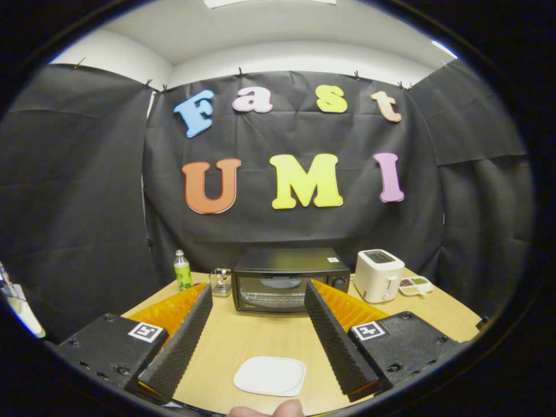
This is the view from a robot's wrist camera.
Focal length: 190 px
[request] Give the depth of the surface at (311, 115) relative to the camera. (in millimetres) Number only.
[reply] 943
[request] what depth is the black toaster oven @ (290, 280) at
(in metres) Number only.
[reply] 0.457
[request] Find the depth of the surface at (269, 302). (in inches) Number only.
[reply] 19.4
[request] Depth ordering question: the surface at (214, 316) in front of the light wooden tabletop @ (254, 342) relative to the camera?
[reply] nope
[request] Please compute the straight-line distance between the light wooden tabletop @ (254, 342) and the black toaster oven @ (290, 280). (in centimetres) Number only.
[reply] 22.0
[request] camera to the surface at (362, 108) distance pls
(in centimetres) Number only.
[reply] 92.5
